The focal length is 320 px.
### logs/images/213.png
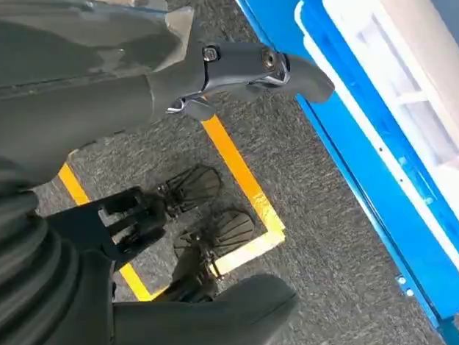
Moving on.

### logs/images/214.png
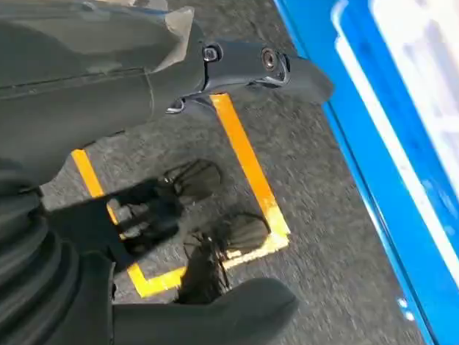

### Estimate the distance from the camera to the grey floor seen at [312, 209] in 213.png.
Maybe 713 mm.

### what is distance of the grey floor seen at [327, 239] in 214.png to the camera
It's roughly 697 mm from the lens.

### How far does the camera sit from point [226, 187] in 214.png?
747 mm from the camera.

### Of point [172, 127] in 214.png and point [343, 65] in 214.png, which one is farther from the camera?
Point [172, 127] in 214.png is the farther one.

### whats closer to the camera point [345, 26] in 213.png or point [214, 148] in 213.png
Point [345, 26] in 213.png sits closer.

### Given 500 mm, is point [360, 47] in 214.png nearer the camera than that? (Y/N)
Y

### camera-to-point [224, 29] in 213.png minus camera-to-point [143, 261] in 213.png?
My estimate is -142 mm.

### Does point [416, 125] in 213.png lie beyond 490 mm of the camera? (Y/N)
N

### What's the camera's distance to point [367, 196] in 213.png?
Its depth is about 465 mm.

